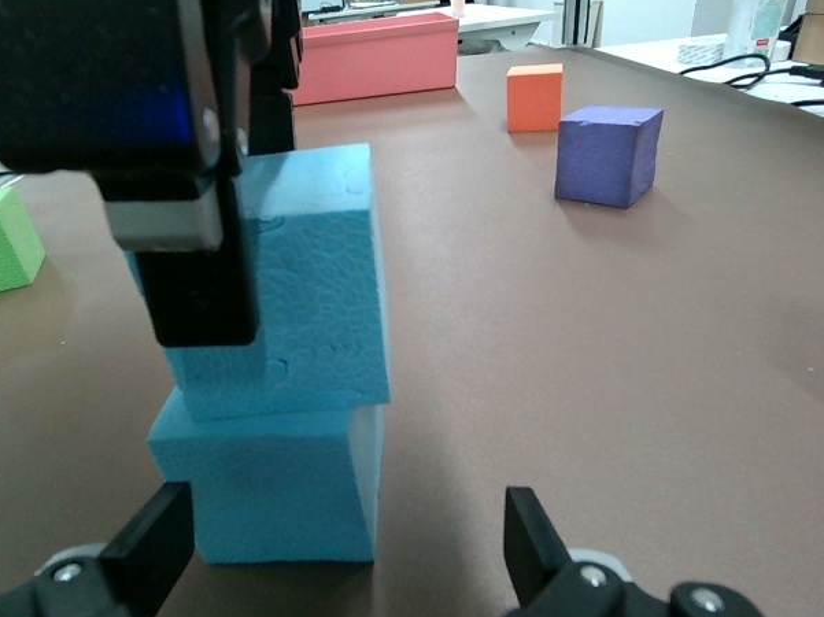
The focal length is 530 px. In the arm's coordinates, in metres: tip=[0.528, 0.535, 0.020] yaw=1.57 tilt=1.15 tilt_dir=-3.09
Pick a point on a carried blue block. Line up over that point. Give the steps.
Carried blue block: at (317, 357)
Going straight down, the gripper lands at: (353, 496)
Gap right in the image ≈ -0.003 m
Gap up in the image ≈ 0.004 m
Image right, in the arm's axes = (cos(yaw), sin(yaw)) = (cos(1.57), sin(1.57)) = (0.001, 1.000)
Image up, in the arm's axes = (-sin(yaw), cos(yaw)) = (-1.000, 0.001)
Move = gap right * image right + gap up * image up = -0.003 * (0.001, 1.000) + 0.004 * (-1.000, 0.001) = (-0.004, -0.003) m
Target = tip + move = (0.528, 0.535) + (-0.004, -0.003) = (0.524, 0.532) m
Distance to move = sqrt((-0.004)^2 + (-0.003)^2) = 0.005 m
Lined up to begin with (within 0.02 m)? 0.005 < 0.02, so yes
